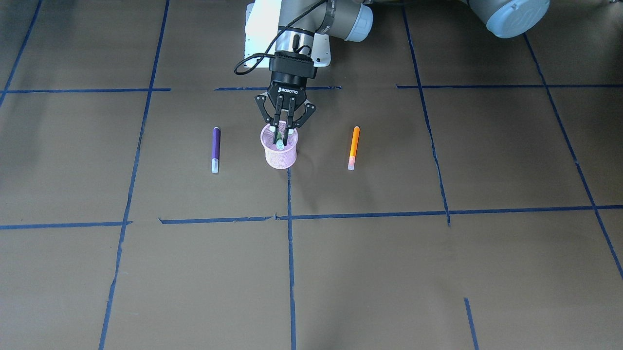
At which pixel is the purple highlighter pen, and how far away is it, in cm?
(216, 143), 90.2 cm
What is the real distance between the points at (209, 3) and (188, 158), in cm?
58.4
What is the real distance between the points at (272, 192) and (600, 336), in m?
0.82
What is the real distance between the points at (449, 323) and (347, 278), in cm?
24.5
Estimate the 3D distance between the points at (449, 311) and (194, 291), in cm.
57.4
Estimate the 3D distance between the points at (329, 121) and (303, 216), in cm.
29.2
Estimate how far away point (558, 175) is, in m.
0.92
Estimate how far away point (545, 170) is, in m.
0.92
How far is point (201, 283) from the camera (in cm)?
76.2
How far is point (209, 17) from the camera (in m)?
1.10
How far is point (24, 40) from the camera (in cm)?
101.8
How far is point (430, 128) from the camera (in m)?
0.96
